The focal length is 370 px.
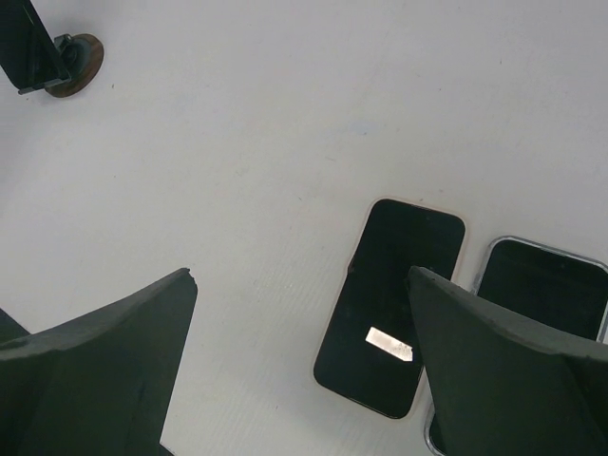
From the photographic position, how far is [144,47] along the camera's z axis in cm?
44.4

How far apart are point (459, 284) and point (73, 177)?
0.409m

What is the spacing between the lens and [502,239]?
0.253 metres

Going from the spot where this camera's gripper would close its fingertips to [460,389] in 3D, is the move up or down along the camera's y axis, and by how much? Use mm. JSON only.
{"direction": "down", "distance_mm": 25}

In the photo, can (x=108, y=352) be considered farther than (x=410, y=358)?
No

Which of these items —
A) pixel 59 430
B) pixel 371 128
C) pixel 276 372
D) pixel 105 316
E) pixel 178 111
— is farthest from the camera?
pixel 178 111

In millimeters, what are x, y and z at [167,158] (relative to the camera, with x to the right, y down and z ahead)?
(-140, -76, 377)

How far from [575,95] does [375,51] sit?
0.545 feet

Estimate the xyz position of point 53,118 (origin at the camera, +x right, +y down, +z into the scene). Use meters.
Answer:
(-0.311, -0.142, 0.454)

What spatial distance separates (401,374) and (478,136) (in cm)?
19.0

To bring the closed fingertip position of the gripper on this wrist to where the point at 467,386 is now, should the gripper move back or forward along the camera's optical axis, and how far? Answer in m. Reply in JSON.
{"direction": "back", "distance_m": 0.053}

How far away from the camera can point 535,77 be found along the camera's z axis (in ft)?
0.953

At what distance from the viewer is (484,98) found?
0.974 feet

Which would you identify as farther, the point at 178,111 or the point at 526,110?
the point at 178,111

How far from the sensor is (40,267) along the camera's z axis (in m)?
0.383

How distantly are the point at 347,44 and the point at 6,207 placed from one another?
1.394ft

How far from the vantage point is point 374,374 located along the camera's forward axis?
0.816ft

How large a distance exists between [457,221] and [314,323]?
0.128 meters

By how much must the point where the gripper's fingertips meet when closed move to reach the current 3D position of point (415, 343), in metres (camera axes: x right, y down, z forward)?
(0.075, 0.056, 0.097)

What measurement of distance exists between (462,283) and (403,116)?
0.485ft

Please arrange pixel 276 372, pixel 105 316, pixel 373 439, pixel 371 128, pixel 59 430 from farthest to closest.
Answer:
pixel 371 128, pixel 276 372, pixel 373 439, pixel 105 316, pixel 59 430

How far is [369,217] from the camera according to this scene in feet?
0.935

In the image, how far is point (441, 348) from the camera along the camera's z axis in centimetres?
11.4

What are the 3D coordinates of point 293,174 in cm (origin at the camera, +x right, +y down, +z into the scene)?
(-1.1, -5.2, 32.7)

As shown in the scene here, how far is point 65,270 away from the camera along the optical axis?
0.372 meters

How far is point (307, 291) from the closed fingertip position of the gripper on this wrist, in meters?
0.143

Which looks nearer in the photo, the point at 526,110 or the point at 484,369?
the point at 484,369
